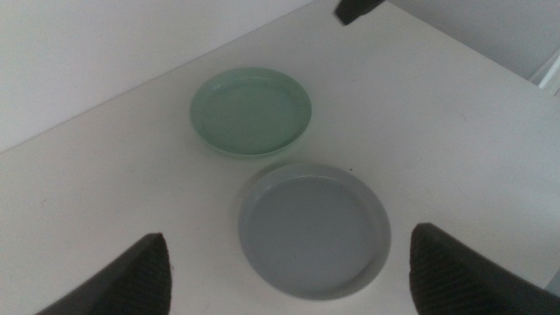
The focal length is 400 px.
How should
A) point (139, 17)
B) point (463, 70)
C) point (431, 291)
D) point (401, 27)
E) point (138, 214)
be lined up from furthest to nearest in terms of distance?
point (401, 27)
point (463, 70)
point (139, 17)
point (138, 214)
point (431, 291)

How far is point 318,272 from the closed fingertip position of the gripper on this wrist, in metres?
0.375

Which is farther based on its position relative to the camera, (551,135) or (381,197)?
(551,135)

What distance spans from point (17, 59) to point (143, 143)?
19.2 centimetres

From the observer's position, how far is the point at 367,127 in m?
0.648

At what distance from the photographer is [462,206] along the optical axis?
54.2 centimetres

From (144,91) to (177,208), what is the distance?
256mm

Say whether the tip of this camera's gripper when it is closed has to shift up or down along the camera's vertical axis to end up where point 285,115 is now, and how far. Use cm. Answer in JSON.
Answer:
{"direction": "up", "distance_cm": 10.0}

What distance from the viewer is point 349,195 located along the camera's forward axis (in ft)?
1.815

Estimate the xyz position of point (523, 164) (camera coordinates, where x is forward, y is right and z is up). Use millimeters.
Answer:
(590, 361, -9)

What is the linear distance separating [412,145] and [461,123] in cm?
10.0

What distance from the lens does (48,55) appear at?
0.537 m

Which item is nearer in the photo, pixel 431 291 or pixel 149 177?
pixel 431 291

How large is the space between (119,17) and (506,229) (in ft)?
1.984

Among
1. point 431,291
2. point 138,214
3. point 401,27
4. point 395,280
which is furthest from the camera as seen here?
point 401,27

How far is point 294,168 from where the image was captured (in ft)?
1.854

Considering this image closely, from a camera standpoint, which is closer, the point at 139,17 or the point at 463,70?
the point at 139,17

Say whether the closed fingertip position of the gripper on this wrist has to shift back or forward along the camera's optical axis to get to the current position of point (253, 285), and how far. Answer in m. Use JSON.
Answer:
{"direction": "forward", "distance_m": 0.347}

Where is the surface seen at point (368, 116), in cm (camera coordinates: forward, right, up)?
(66.6, 15.0, 6.9)

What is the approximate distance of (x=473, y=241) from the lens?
1.661ft

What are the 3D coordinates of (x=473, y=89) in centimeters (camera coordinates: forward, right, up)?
(70.4, 34.3, 12.0)

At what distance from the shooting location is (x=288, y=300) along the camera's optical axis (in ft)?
1.495

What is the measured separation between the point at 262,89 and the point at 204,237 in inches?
11.72

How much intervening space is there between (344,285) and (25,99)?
0.493 metres

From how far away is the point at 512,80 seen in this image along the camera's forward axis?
0.722m

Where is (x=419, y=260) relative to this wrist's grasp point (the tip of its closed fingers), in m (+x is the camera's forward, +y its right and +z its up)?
(-0.008, 0.035, 0.002)

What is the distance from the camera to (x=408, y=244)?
506mm
